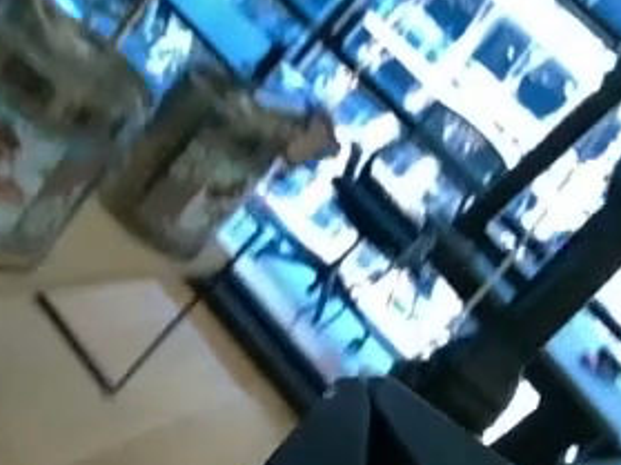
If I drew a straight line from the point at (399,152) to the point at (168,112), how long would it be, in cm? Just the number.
310.9

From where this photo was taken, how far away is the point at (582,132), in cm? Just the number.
112.6

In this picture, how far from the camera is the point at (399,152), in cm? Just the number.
344.4

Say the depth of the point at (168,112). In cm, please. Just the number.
39.0

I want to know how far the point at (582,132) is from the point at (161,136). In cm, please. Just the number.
89.4

